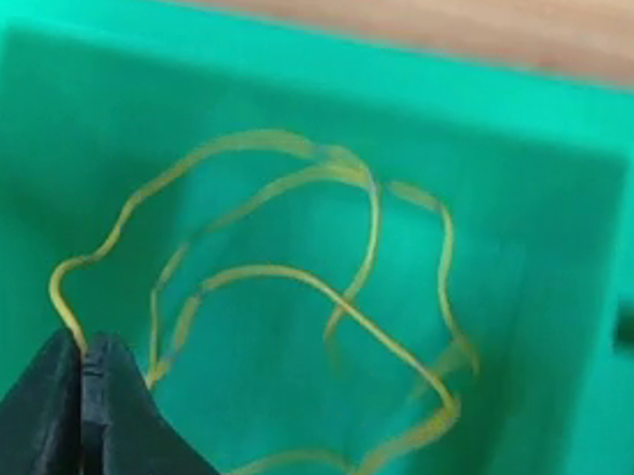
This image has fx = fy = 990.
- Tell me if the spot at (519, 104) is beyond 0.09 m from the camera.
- yes
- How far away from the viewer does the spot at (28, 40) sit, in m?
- The camera is 0.163 m from the spot at (28, 40).
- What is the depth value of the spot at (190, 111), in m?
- Approximately 0.184 m.
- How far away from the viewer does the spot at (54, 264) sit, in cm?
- The depth is 21.3 cm.
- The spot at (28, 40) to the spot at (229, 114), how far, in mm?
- 39 mm or so.
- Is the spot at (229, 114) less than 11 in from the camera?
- yes
